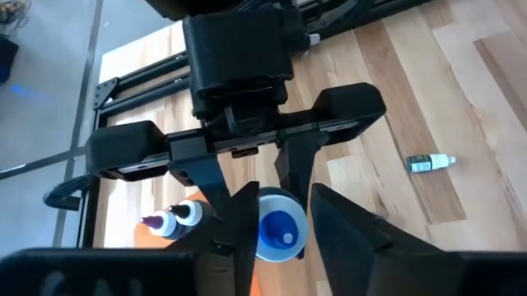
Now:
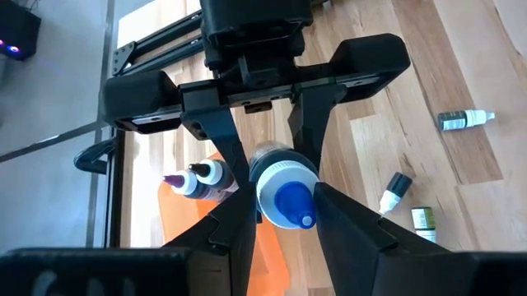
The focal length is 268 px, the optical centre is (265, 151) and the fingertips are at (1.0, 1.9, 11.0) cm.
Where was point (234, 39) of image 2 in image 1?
[220, 92]
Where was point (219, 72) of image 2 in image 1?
[206, 121]
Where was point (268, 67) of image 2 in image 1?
[253, 115]
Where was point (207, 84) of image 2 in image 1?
[195, 133]
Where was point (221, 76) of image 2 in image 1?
[208, 124]
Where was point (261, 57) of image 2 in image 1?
[247, 107]
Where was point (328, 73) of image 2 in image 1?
[311, 119]
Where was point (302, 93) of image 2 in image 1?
[287, 139]
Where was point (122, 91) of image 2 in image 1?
[109, 143]
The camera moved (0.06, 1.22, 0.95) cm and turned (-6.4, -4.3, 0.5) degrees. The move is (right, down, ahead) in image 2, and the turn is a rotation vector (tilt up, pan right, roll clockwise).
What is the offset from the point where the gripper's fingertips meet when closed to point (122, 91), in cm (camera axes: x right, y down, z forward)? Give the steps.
In image 1: (109, 143)
Lens distortion: small
Corrected for the turn = (109, 143) rotated by (6.4, 4.3, -0.5) degrees = (133, 115)
Parallax in y = 115 − 91 = 24 px
Pixels from centre = 115 − 151 = -36 px
Depth = (focal length × move down − pixels from centre × move ahead) / parallax = (268 × 1.22 − (-36) × 0.95) / 24 = (326.96 − (-34.2)) / 24 = 361.16 / 24 = 15.0 cm
Right of the camera = (x − centre x) × depth / focal length = (122 − 265) × 15.0 / 268 = -8.0 cm
Down from the camera = (y − centre y) × depth / focal length = (91 − 151) × 15.0 / 268 = -3.4 cm
From the fingertips = (right, down, depth) − fingertips = (-8.0, -3.4, 15.0) − (1.0, 1.9, 11.0) = (-9.0, -5.3, 4.0) cm
Is that point where the fingertips would close? no
